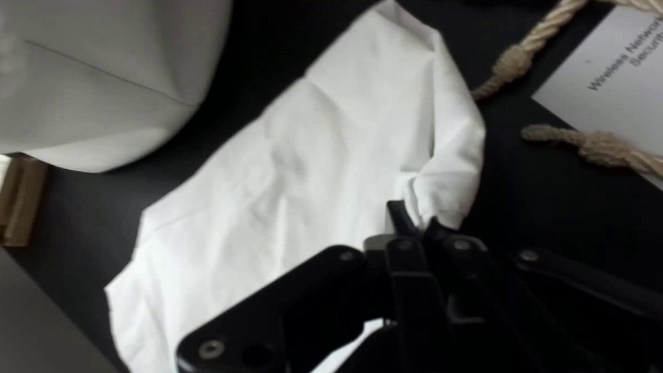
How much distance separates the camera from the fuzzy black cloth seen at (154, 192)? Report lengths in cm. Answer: Not in this picture
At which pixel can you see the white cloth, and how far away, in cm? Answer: (331, 147), 26.6 centimeters
